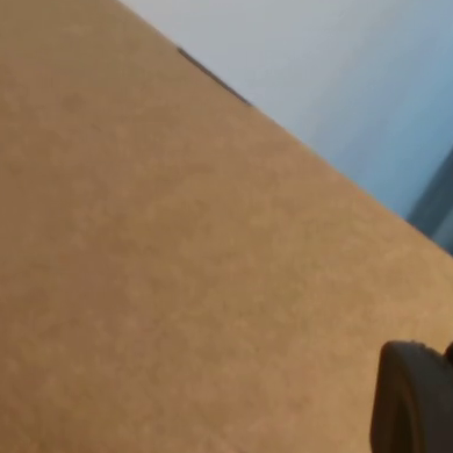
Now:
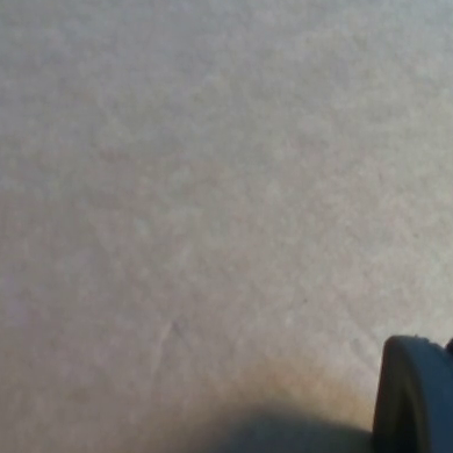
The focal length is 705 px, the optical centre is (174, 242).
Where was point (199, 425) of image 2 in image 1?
out of view
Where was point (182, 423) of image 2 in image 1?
out of view
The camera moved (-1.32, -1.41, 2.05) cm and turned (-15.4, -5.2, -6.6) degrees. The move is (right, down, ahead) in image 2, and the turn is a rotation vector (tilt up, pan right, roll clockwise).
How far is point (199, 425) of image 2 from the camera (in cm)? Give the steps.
In image 1: out of view, so can't triangulate
Estimated depth ≈ 10.0 cm
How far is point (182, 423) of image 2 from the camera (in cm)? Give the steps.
In image 1: out of view, so can't triangulate
Estimated depth ≈ 9.9 cm
